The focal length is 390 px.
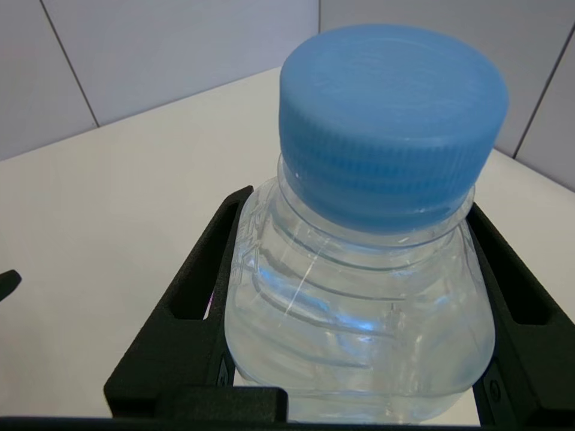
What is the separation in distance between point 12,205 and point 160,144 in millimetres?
199

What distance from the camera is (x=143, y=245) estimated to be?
0.439 meters

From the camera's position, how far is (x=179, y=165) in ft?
1.787

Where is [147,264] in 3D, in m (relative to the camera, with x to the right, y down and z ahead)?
(-0.148, 0.052, 0.418)

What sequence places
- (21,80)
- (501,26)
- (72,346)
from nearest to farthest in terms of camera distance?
1. (72,346)
2. (501,26)
3. (21,80)

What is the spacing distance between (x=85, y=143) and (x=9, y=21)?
17.5 cm

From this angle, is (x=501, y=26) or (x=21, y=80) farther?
(x=21, y=80)

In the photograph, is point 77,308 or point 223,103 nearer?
point 77,308

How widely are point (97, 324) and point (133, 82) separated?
0.385 metres

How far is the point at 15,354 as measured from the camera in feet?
1.142

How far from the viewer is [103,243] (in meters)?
0.442

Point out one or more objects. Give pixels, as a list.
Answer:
- soda water (361,287)
- light-blue cap (390,114)

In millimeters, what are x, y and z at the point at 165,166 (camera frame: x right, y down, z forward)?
(-167, -68, 544)

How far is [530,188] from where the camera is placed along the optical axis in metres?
0.474

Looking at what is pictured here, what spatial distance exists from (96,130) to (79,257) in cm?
26.7

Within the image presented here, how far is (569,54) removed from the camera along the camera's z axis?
0.391 metres

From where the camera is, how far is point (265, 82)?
70.9 centimetres

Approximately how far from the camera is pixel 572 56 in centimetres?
38.9
